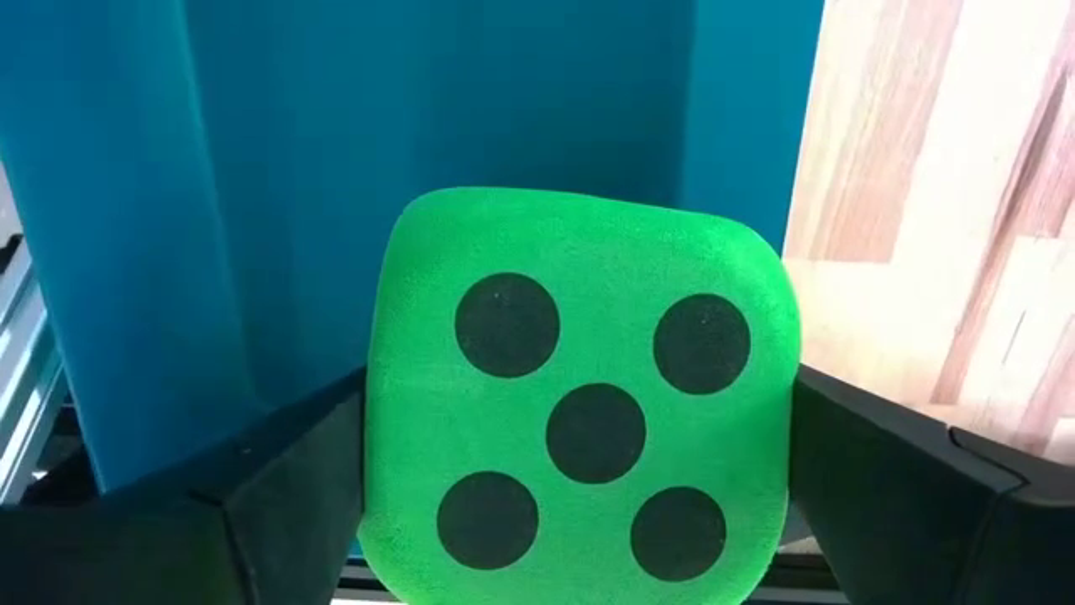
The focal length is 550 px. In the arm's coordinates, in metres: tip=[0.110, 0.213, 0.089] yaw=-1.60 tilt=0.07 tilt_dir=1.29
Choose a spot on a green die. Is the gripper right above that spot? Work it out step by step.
Green die: at (583, 350)
Where the gripper would land: (587, 392)
Error right in the image: about -0.001 m
Error up in the image: about 0.016 m
Image right, in the arm's axes = (cos(yaw), sin(yaw)) = (cos(-1.60), sin(-1.60)) = (-0.029, -1.000)
Image up, in the arm's axes = (-sin(yaw), cos(yaw)) = (1.000, -0.029)
Move = error right * image right + error up * image up = -0.001 * (-0.029, -1.000) + 0.016 * (1.000, -0.029) = (0.016, 0.001) m
Goal = tip + move = (0.110, 0.213) + (0.016, 0.001) = (0.126, 0.214) m
Length of the move = sqrt(0.016^2 + 0.001^2) = 0.016 m
Lined up (within 0.02 m)? 0.016 < 0.02, so yes
